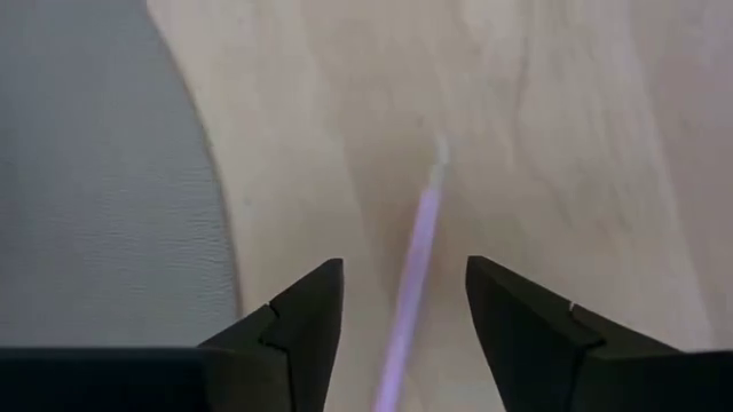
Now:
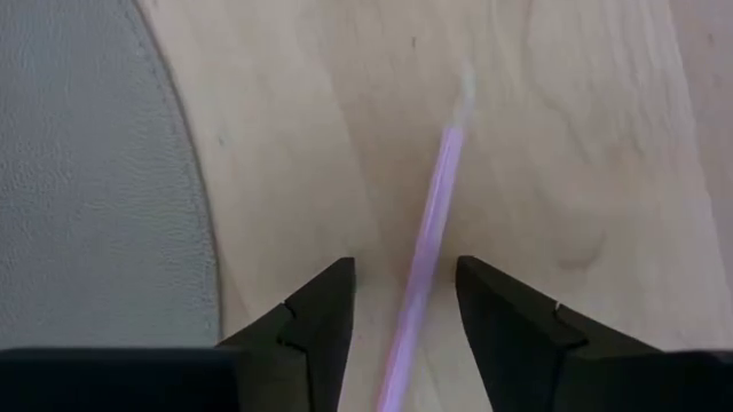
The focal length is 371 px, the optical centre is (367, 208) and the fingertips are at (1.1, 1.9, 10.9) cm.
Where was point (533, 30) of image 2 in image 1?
[521, 117]
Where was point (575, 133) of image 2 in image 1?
[562, 202]
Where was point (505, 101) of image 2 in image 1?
[497, 172]
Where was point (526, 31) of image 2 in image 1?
[515, 118]
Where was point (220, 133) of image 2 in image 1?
[247, 195]
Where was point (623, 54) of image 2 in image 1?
[608, 144]
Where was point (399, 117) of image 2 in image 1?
[401, 181]
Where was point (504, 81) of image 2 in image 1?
[497, 156]
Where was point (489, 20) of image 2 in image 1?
[485, 105]
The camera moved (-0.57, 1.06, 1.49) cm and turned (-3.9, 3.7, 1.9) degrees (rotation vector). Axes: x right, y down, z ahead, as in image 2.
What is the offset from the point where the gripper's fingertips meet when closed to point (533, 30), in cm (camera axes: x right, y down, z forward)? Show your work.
In image 1: (521, 117)
Lens distortion: small
Without the rotation = (521, 117) rotated by (3.9, -3.7, -1.9) degrees = (493, 88)
Parallax in y = 88 − 30 = 58 px
Pixels from centre = 88 − 208 = -120 px
Depth = (focal length × move down − pixels from centre × move ahead) / parallax = (371 × 1.06 − (-120) × 1.49) / 58 = (393.26 − (-178.8)) / 58 = 572.06 / 58 = 9.9 cm
Right of the camera = (x − centre x) × depth / focal length = (533 − 367) × 9.9 / 371 = 4.4 cm
Down from the camera = (y − centre y) × depth / focal length = (30 − 208) × 9.9 / 371 = -4.7 cm
Offset = (right, down, depth) − fingertips = (4.4, -4.7, 9.9) − (1.1, 1.9, 10.9) = (3.3, -6.6, -1.0) cm
Is that point where the fingertips would close? no
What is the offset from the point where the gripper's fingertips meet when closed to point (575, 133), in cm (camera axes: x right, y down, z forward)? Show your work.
In image 1: (562, 202)
Lens distortion: small
Without the rotation = (562, 202) rotated by (3.9, -3.7, -1.9) degrees = (532, 171)
Parallax in x = 532 − 575 = -43 px
Pixels from centre = 532 − 367 = 165 px
Depth = (focal length × move right − pixels from centre × move ahead) / parallax = (371 × (-0.57) − 165 × 1.49) / (-43) = (-211.47 − 245.85) / (-43) = -457.32 / (-43) = 10.6 cm
Right of the camera = (x − centre x) × depth / focal length = (575 − 367) × 10.6 / 371 = 5.9 cm
Down from the camera = (y − centre y) × depth / focal length = (133 − 208) × 10.6 / 371 = -2.1 cm
Offset = (right, down, depth) − fingertips = (5.9, -2.1, 10.6) − (1.1, 1.9, 10.9) = (4.8, -4.0, -0.3) cm
Is that point where the fingertips would close? no
